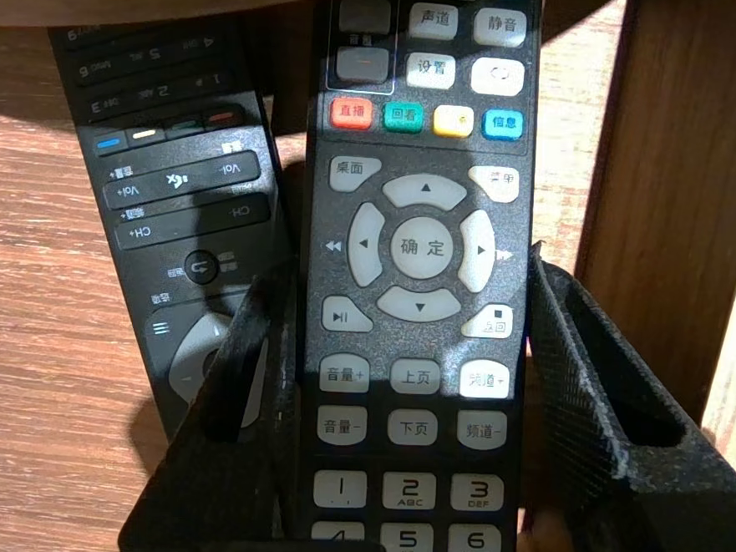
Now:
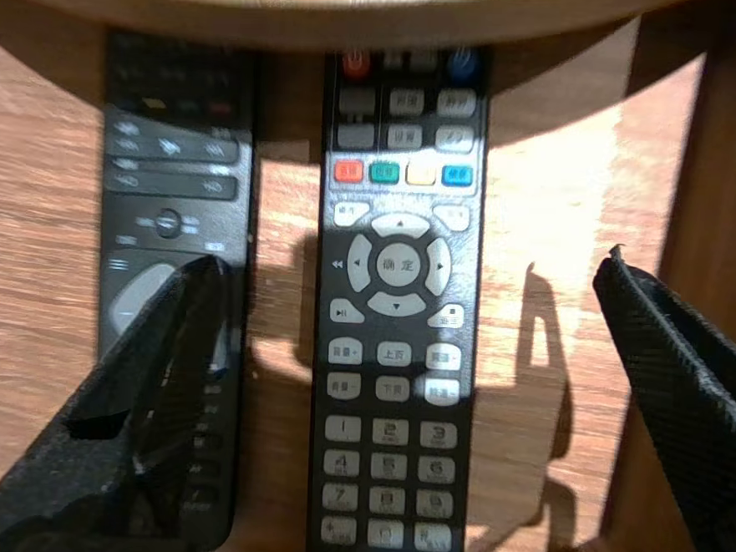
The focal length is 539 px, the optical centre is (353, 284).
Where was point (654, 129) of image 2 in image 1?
[572, 89]
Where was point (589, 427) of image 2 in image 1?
hidden
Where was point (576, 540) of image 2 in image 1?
hidden
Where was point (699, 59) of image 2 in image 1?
[623, 2]
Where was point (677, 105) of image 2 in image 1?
[597, 59]
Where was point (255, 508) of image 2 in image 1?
hidden
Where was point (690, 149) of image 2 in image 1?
[613, 110]
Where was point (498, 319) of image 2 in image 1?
hidden
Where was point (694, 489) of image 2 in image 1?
on the gripper
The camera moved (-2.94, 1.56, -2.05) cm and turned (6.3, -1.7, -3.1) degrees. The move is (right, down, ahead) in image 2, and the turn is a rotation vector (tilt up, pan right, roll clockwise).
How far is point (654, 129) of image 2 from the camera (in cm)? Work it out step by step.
Same point in image 1: (572, 89)
Lens distortion: small
Corrected for the turn = (572, 89) rotated by (-6.3, 1.7, 3.1) degrees = (592, 164)
Shift in x = 592 - 654 = -62 px
Pixels from centre = 592 - 353 = 239 px
Depth = (focal length * move right - pixels from centre * move ahead) / shift = (539 * (-2.94) - 239 * (-2.05)) / (-62) = (-1584.66 - (-489.95)) / (-62) = -1094.71 / (-62) = 17.7 cm
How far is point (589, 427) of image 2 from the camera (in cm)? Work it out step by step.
Same point in image 1: hidden, so can't triangulate
Depth: about 17.4 cm
